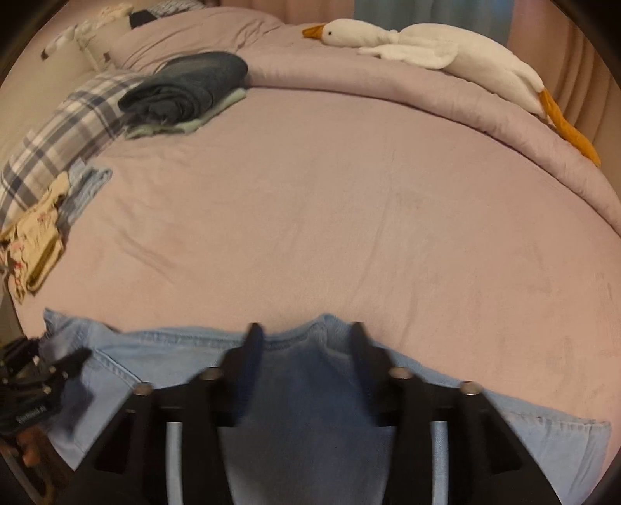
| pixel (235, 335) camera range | 15.4 cm. |
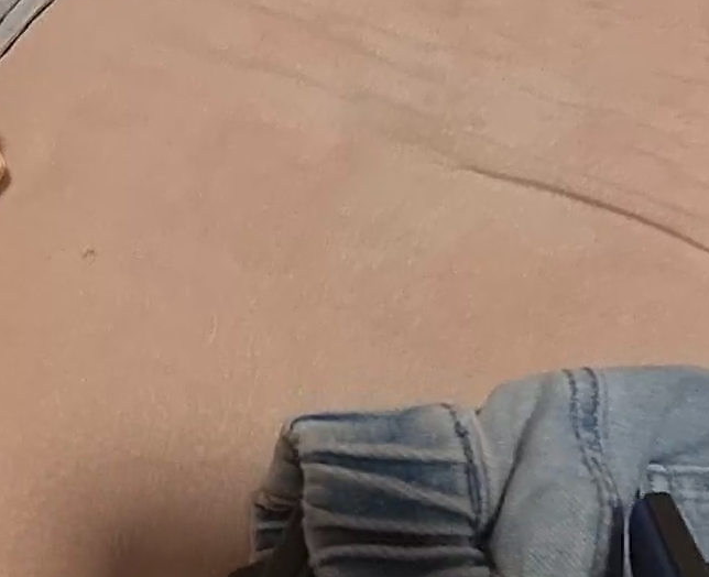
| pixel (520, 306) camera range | 19.4 cm. |
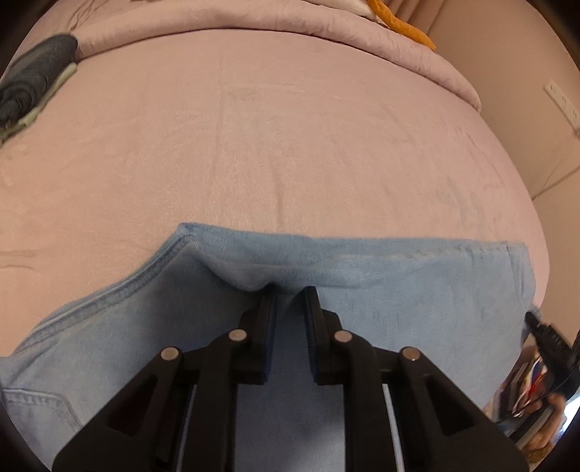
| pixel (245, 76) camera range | 20.0 cm. |
